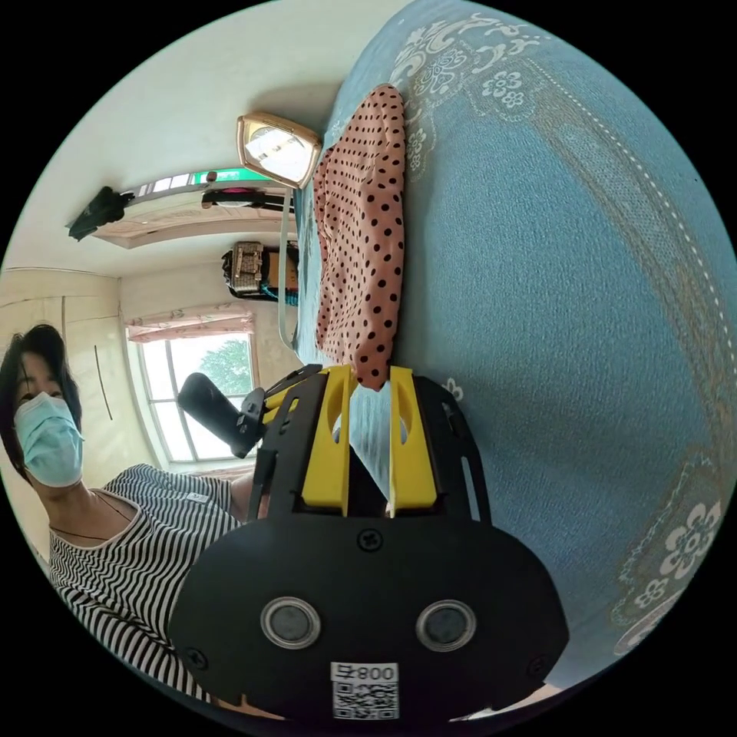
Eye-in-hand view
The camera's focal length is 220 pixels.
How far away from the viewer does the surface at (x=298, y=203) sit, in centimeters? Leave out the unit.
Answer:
91.9
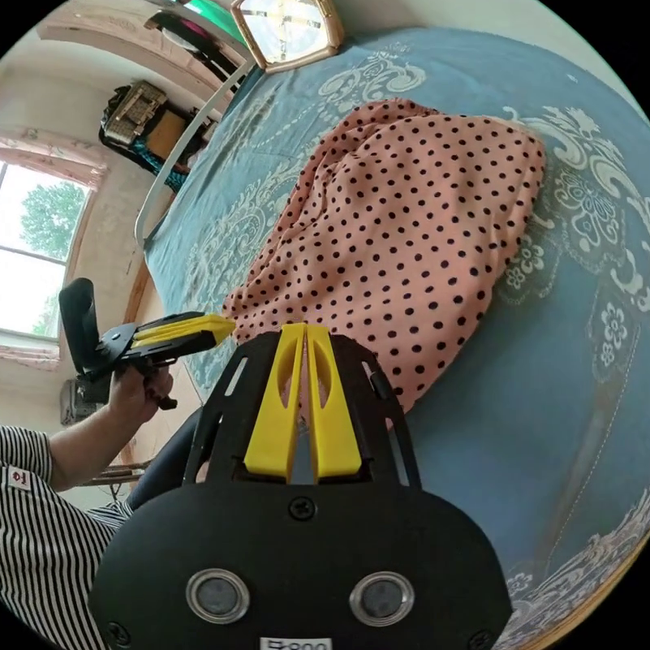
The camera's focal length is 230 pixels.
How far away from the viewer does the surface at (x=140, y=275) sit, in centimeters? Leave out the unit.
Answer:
265.0
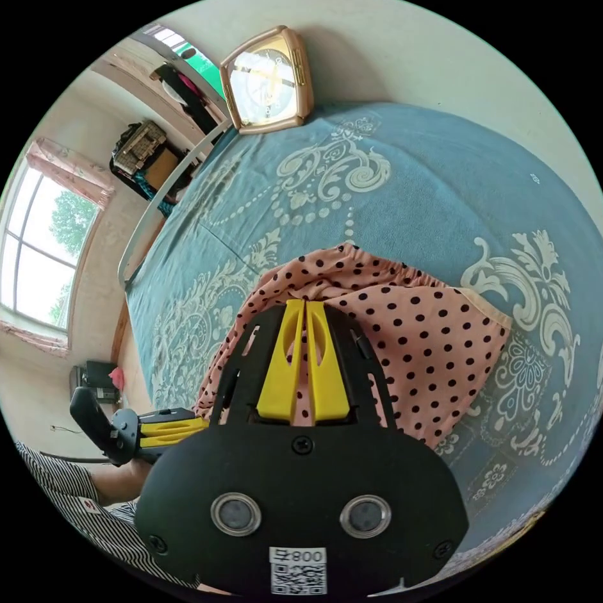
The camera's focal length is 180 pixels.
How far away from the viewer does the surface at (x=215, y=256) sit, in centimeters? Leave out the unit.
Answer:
37.6
